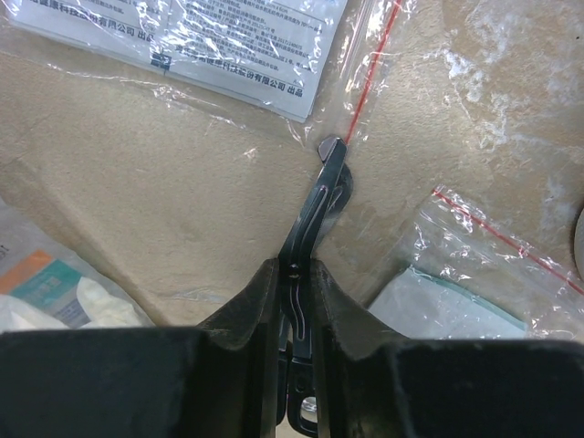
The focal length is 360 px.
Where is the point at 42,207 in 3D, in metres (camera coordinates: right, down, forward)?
(-0.105, -0.007, 0.145)

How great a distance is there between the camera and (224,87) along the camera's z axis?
117mm

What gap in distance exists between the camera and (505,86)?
0.120 metres

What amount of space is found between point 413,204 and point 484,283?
0.158ft

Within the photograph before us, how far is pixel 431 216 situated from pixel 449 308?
41mm

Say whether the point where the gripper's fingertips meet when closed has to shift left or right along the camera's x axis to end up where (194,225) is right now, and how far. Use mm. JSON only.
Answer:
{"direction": "left", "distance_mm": 41}

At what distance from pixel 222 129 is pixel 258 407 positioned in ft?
0.315

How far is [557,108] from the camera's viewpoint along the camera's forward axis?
12.2 cm

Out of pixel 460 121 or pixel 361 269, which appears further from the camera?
pixel 361 269

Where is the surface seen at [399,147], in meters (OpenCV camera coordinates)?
(0.036, -0.028, 0.129)

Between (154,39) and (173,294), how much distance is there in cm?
10.2

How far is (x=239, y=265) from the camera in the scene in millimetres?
152

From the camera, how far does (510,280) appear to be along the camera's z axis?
0.149 metres

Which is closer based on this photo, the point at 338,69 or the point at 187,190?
the point at 338,69

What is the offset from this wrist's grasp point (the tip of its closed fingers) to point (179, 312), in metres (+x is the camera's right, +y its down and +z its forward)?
(-0.053, 0.022, 0.014)

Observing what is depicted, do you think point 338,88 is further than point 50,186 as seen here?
No

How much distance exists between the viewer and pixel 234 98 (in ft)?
0.395

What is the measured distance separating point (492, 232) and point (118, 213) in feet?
0.491

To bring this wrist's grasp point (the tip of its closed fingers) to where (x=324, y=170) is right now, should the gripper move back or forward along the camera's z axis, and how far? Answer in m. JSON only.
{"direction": "back", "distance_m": 0.018}

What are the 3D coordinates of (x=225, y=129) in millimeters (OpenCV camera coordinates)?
(-26, -34, 129)

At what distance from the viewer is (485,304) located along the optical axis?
150mm

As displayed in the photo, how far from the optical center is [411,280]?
5.76 inches

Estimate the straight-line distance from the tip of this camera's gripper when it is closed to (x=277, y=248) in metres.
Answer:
0.011

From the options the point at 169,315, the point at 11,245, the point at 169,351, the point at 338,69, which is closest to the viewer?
the point at 169,351

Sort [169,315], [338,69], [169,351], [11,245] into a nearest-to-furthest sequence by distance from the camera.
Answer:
[169,351]
[338,69]
[11,245]
[169,315]

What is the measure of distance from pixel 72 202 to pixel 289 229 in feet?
0.289

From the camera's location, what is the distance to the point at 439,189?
0.135m
